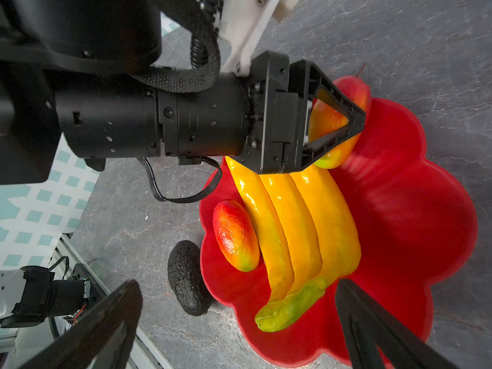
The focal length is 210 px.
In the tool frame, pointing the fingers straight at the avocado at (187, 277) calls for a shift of 6.3 cm left and 13.9 cm down.
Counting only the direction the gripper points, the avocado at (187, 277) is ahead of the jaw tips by 12.0 cm.
